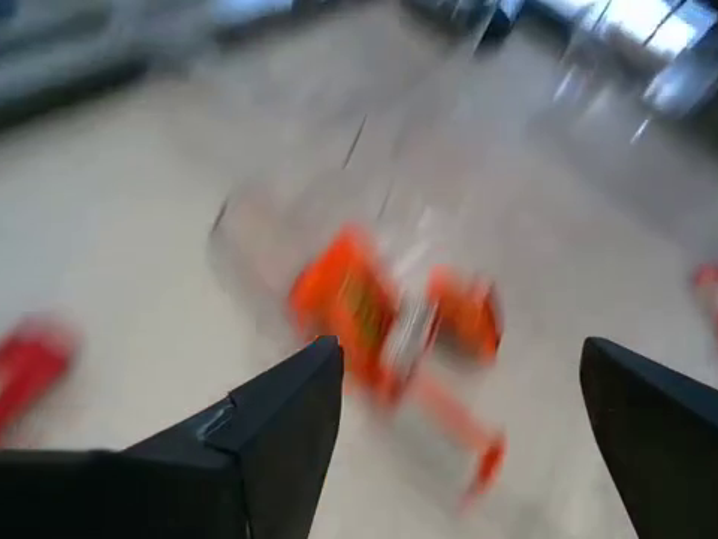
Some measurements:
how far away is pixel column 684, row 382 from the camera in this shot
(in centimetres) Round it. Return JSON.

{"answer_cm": 7}

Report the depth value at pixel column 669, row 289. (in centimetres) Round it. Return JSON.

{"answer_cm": 37}

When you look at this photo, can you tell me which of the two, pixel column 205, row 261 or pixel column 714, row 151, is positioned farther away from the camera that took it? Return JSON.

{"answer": "pixel column 714, row 151"}

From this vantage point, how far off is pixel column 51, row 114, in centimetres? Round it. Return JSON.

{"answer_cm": 35}

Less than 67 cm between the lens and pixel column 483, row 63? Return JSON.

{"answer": true}

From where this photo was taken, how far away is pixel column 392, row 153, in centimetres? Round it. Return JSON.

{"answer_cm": 39}

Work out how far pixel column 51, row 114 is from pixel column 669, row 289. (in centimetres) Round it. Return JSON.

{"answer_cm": 48}

